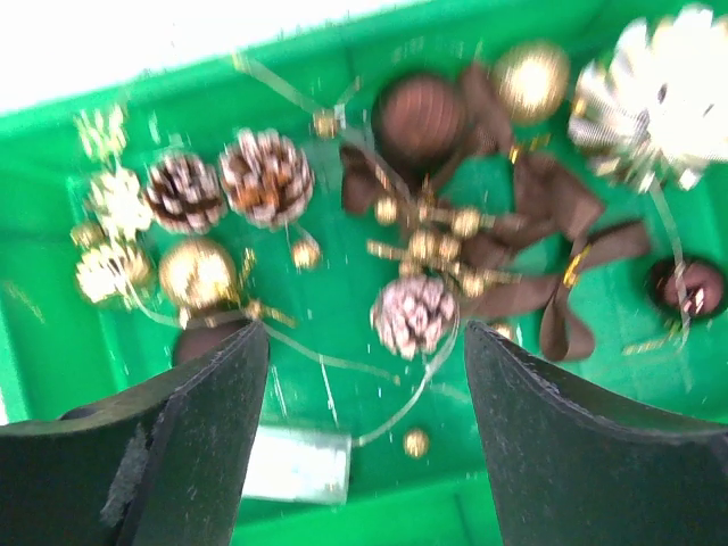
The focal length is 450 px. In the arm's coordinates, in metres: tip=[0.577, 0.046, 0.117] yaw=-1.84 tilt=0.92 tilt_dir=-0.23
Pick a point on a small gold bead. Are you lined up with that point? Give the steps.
Small gold bead: at (385, 209)
Spot straight below the gripper: (373, 323)
Offset right in the image ~ 0.007 m
Offset up in the image ~ 0.056 m
Image right, in the arm's axes = (cos(yaw), sin(yaw)) = (cos(-1.84), sin(-1.84)) = (-0.266, -0.964)
Image up, in the arm's axes = (-sin(yaw), cos(yaw)) = (0.964, -0.266)
Move = offset right * image right + offset up * image up = 0.007 * (-0.266, -0.964) + 0.056 * (0.964, -0.266) = (0.052, -0.022) m
New position = tip + move = (0.577, 0.046) + (0.052, -0.022) = (0.629, 0.024) m
Distance to move = sqrt(0.052**2 + (-0.022)**2) = 0.056 m
Lined up (within 0.02 m)? 0.056 >= 0.02, so no
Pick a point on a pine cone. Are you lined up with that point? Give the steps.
Pine cone: at (413, 312)
Spot straight below the gripper: (373, 323)
Offset right in the image ~ 0.020 m
Offset up in the image ~ 0.007 m
Image right, in the arm's axes = (cos(yaw), sin(yaw)) = (cos(-1.84), sin(-1.84)) = (-0.266, -0.964)
Image up, in the arm's axes = (-sin(yaw), cos(yaw)) = (0.964, -0.266)
Move = offset right * image right + offset up * image up = 0.020 * (-0.266, -0.964) + 0.007 * (0.964, -0.266) = (0.001, -0.021) m
New position = tip + move = (0.577, 0.046) + (0.001, -0.021) = (0.578, 0.025) m
Distance to move = sqrt(0.001**2 + (-0.021)**2) = 0.021 m
Lined up (within 0.02 m)? 0.021 >= 0.02, so no
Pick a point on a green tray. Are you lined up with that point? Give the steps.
Green tray: at (72, 353)
Spot straight below the gripper: (373, 323)
Offset right in the image ~ -0.153 m
Offset up in the image ~ -0.014 m
Image right, in the arm's axes = (cos(yaw), sin(yaw)) = (cos(-1.84), sin(-1.84)) = (-0.266, -0.964)
Image up, in the arm's axes = (-sin(yaw), cos(yaw)) = (0.964, -0.266)
Move = offset right * image right + offset up * image up = -0.153 * (-0.266, -0.964) + (-0.014) * (0.964, -0.266) = (0.027, 0.151) m
New position = tip + move = (0.577, 0.046) + (0.027, 0.151) = (0.604, 0.197) m
Distance to move = sqrt(0.027**2 + 0.151**2) = 0.153 m
Lined up (within 0.02 m)? 0.153 >= 0.02, so no
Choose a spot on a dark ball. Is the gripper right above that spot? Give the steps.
Dark ball: at (703, 279)
Spot straight below the gripper: (373, 323)
Offset right in the image ~ 0.159 m
Offset up in the image ~ 0.021 m
Image right, in the arm's axes = (cos(yaw), sin(yaw)) = (cos(-1.84), sin(-1.84)) = (-0.266, -0.964)
Image up, in the arm's axes = (-sin(yaw), cos(yaw)) = (0.964, -0.266)
Move = offset right * image right + offset up * image up = 0.159 * (-0.266, -0.964) + 0.021 * (0.964, -0.266) = (-0.022, -0.159) m
New position = tip + move = (0.577, 0.046) + (-0.022, -0.159) = (0.555, -0.113) m
Distance to move = sqrt((-0.022)**2 + (-0.159)**2) = 0.161 m
Lined up (within 0.02 m)? 0.161 >= 0.02, so no
